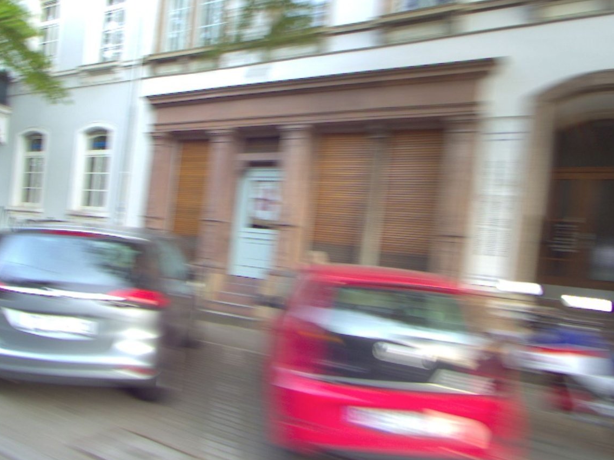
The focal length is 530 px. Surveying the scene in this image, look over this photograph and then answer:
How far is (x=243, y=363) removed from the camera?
282 inches

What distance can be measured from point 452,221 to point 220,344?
4175mm

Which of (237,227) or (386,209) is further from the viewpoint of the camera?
(237,227)

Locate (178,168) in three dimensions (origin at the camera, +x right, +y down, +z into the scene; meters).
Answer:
(-3.02, -1.39, 12.33)

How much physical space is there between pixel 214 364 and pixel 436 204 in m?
4.78

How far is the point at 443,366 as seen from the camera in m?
3.61

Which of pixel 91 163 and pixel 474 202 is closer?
pixel 474 202

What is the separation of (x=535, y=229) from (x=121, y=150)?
919 cm

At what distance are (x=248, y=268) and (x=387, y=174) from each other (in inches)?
137

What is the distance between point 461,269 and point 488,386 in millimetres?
5223

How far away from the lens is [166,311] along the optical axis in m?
4.77

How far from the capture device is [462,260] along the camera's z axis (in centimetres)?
875

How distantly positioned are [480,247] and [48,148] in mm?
11463

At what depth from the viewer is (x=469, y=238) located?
8.81m

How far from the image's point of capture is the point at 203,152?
12.1 meters

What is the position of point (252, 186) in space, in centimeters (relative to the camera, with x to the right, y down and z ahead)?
(-120, -89, 1155)

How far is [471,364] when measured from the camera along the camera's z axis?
365 cm

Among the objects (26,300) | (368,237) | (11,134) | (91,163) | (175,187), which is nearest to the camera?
(26,300)

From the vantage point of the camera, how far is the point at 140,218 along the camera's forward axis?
12328 millimetres

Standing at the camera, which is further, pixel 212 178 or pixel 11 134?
pixel 11 134

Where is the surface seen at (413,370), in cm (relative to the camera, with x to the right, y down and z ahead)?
(70, 90, 358)

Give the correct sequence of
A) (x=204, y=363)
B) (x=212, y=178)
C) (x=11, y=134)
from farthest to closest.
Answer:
1. (x=11, y=134)
2. (x=212, y=178)
3. (x=204, y=363)

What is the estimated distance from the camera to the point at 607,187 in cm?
946
